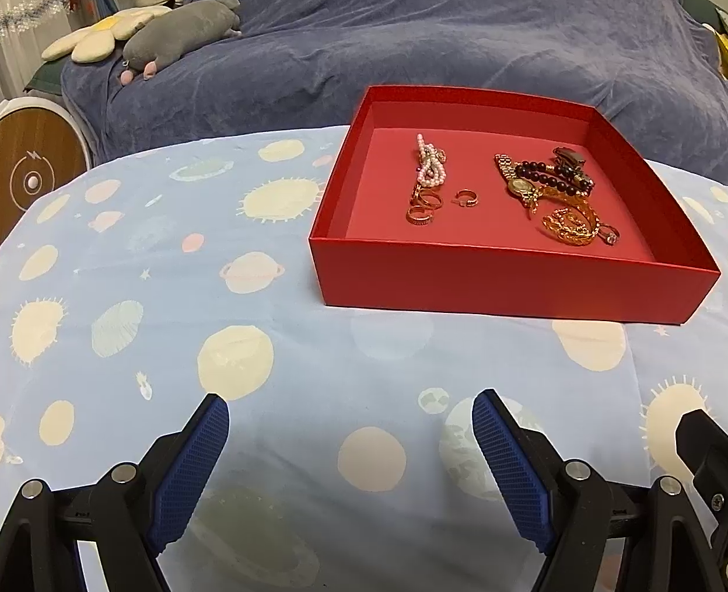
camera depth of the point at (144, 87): 76.4 centimetres
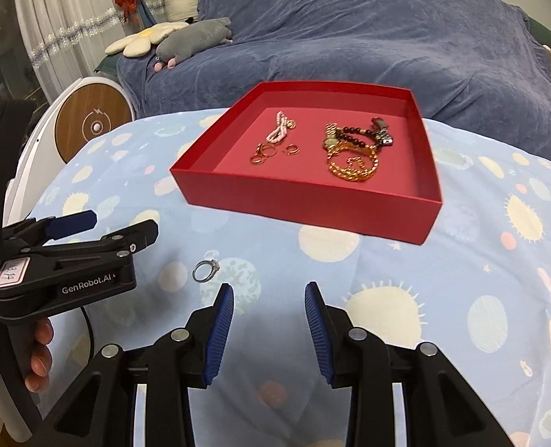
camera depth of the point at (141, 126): 45.6 centimetres
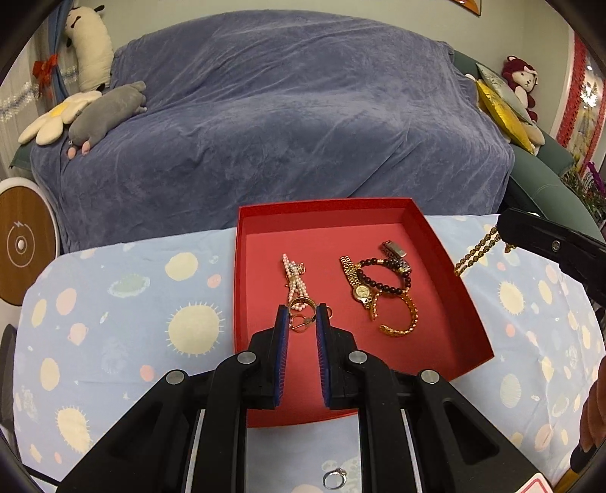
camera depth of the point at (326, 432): 16.8 centimetres
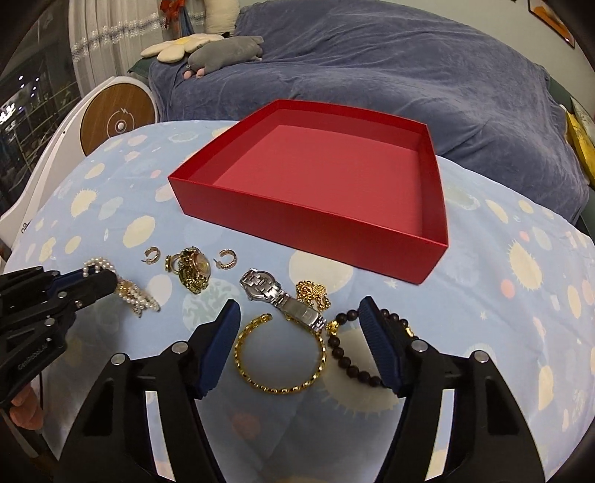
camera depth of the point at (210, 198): 18.4 centimetres
